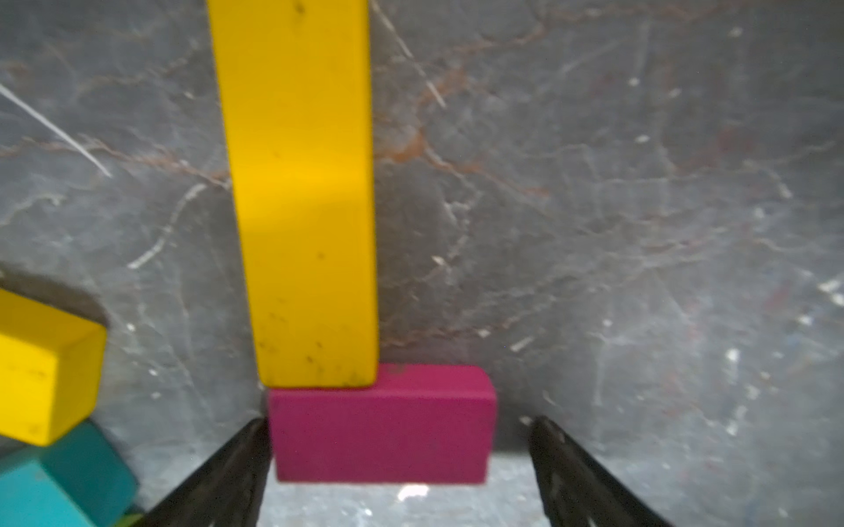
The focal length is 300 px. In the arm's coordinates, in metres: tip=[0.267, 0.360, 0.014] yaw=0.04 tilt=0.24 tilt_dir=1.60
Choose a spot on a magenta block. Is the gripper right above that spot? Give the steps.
Magenta block: pixel (405, 431)
Where the gripper would land: (413, 432)
Error right in the image ≈ -0.001 m
Error up in the image ≈ 0.013 m
Image right, in the arm's axes = (cos(yaw), sin(yaw)) = (cos(0.04), sin(0.04)) = (0.999, 0.040)
Image up, in the arm's axes = (-sin(yaw), cos(yaw)) = (-0.040, 0.999)
Move = error right × image right + error up × image up = -0.001 × (0.999, 0.040) + 0.013 × (-0.040, 0.999) = (-0.002, 0.013) m
Target = tip + move = (0.267, 0.360) + (-0.002, 0.013) = (0.265, 0.373) m
Length of the move = √((-0.002)² + 0.013²) = 0.013 m
Lined up (within 0.02 m)? 0.013 < 0.02, so yes
